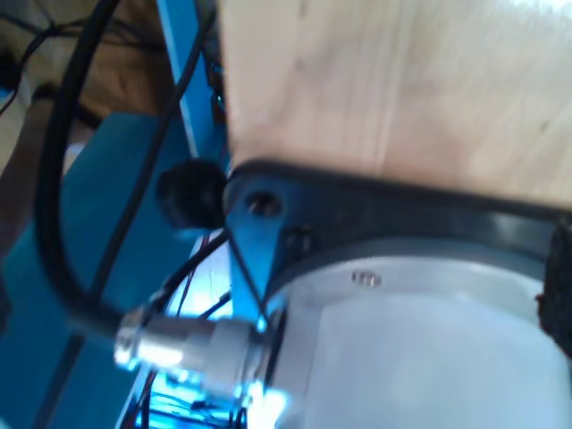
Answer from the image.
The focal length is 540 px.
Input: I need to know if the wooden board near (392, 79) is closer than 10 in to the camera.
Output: Yes.
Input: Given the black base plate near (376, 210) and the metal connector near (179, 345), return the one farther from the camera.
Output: The metal connector.
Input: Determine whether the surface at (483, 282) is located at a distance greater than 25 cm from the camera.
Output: No.
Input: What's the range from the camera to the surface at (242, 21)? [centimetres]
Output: 11.7 cm.
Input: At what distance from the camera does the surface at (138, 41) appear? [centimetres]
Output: 106.6 cm.
